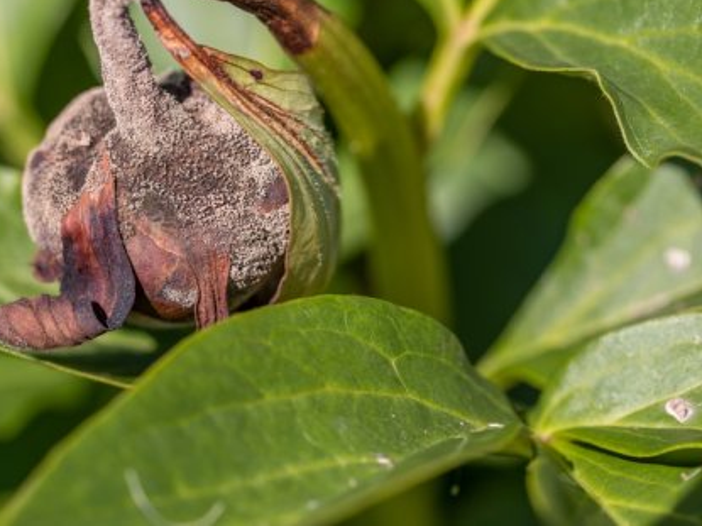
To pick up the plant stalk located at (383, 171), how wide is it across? The real-world width of the plant stalk located at (383, 171) is close to 0.2 in.
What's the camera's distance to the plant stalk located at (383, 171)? The plant stalk located at (383, 171) lies at roughly 7.4 in from the camera.
